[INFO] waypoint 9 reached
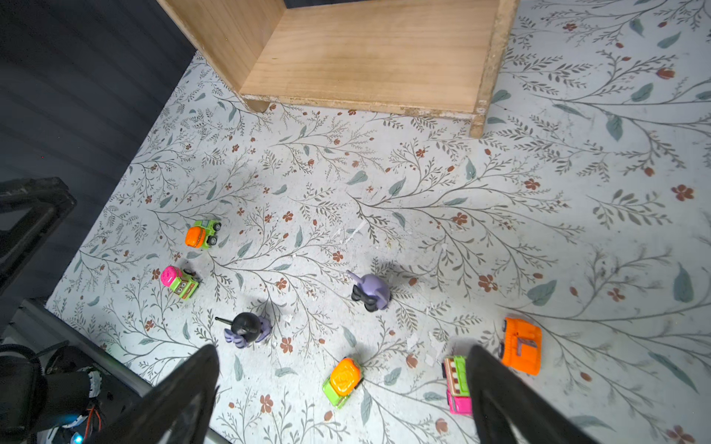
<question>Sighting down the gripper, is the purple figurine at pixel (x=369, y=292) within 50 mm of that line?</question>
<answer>No</answer>
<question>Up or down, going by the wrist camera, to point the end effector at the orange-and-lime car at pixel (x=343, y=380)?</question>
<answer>Down</answer>
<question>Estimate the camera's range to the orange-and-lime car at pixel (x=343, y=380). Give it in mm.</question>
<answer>Approximately 253 mm</answer>
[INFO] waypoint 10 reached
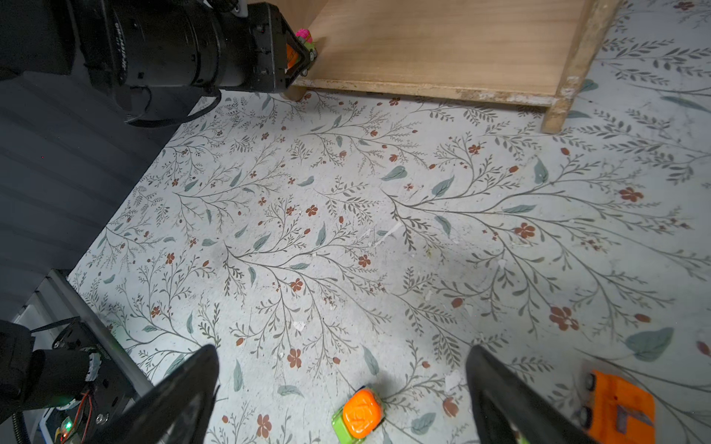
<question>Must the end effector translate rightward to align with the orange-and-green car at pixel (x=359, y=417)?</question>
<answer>Yes</answer>
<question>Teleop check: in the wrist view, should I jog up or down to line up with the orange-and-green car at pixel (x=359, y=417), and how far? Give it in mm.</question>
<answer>Down: 134 mm</answer>
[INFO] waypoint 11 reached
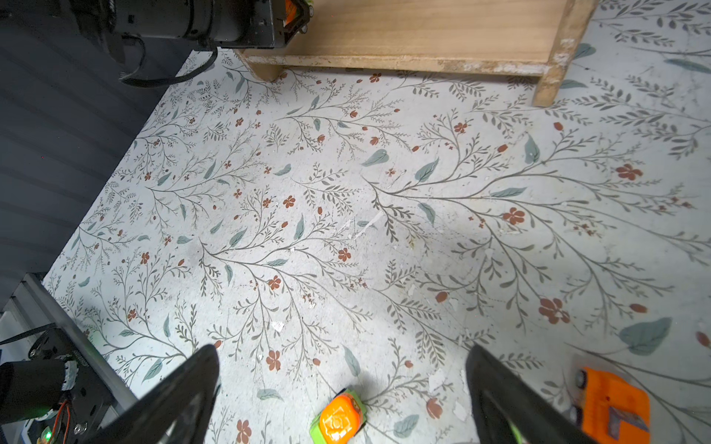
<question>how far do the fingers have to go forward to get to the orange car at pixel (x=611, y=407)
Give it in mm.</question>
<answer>Approximately 21 mm</answer>
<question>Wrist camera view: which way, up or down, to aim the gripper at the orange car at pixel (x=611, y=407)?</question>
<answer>Down</answer>
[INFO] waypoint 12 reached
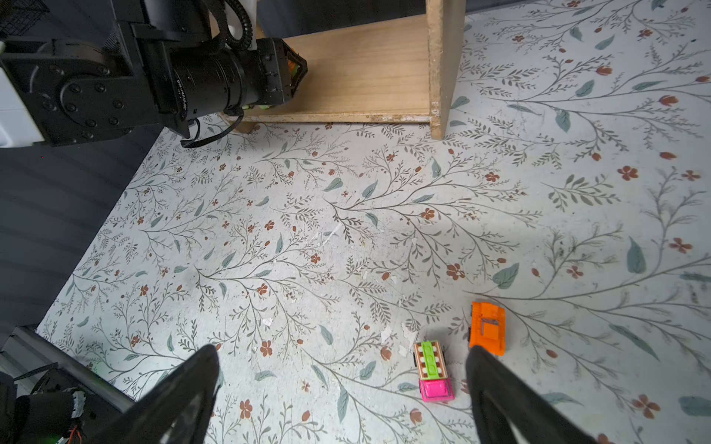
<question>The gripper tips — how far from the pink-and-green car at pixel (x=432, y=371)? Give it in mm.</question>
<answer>Approximately 176 mm</answer>
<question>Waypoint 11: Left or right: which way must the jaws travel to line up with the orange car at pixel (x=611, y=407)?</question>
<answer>Right</answer>
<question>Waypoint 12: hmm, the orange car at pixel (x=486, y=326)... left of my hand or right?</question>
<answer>Right</answer>
